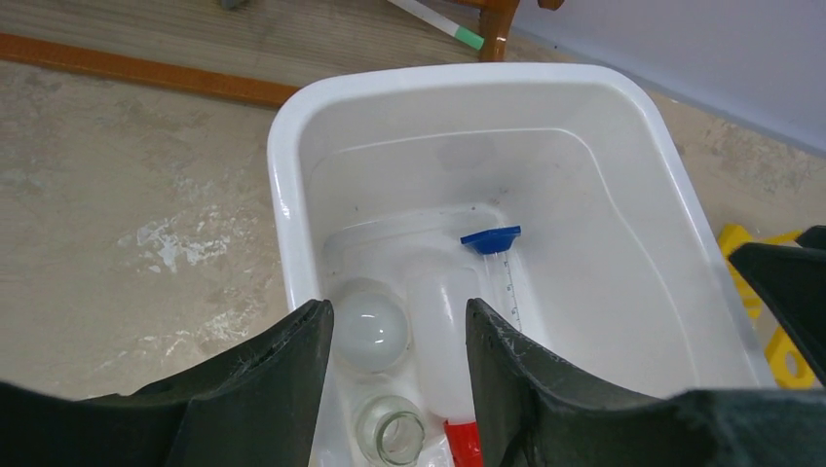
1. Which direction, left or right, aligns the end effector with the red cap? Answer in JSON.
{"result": "right"}
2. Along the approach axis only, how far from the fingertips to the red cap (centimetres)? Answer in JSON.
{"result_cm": 1.5}
